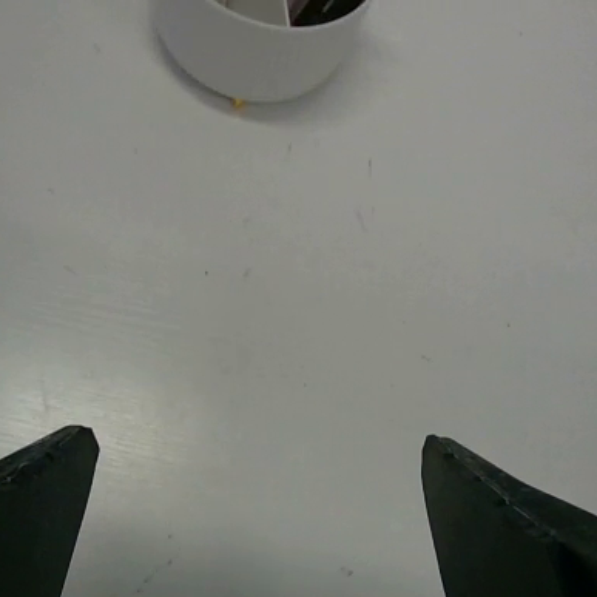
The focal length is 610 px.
Looking at this frame, how far are the fingertips from the white cup (inches)? Reply in plain English. Close to 12.6 inches.
